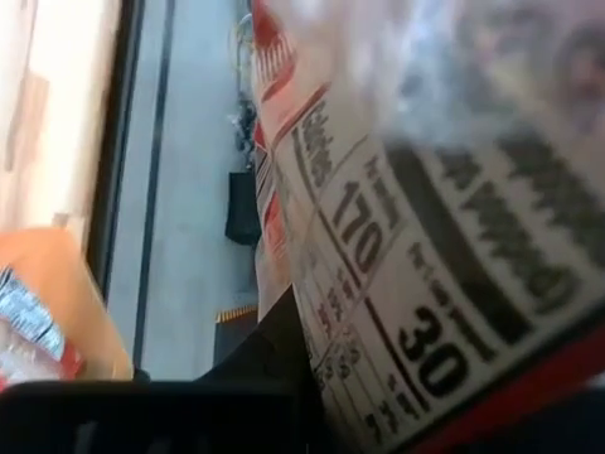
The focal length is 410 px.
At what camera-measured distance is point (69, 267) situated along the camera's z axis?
1.012 feet

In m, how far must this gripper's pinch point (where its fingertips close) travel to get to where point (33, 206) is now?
0.33

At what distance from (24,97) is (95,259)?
165 millimetres

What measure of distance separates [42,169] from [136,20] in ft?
0.67

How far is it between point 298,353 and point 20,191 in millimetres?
348

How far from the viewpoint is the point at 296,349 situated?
0.07 m

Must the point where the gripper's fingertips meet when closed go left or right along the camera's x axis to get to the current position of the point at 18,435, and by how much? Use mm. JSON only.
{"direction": "left", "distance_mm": 27}

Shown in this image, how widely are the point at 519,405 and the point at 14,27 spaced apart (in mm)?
404

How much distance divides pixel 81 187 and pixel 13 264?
146 millimetres

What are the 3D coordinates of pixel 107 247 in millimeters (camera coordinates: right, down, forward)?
(-205, 22, 414)

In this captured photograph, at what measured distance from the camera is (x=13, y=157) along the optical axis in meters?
0.31

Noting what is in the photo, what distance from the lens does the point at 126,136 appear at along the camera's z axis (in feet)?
1.42

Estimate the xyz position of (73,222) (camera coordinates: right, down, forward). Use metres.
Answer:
(-0.225, -0.004, 0.384)

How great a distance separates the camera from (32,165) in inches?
13.07

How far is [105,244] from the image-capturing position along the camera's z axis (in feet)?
1.35

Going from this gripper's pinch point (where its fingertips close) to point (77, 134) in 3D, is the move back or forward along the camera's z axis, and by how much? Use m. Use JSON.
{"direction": "forward", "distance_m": 0.271}

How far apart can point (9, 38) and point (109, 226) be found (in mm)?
188

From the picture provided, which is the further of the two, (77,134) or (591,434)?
(77,134)

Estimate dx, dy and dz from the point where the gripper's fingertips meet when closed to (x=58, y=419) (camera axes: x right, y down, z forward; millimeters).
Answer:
(-24, -3, -77)

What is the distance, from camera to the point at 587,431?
36mm

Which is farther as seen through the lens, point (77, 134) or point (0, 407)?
point (77, 134)

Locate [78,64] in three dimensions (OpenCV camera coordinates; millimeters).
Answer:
(-214, -155, 373)

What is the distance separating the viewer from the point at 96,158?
40.9cm

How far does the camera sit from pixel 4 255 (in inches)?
10.08
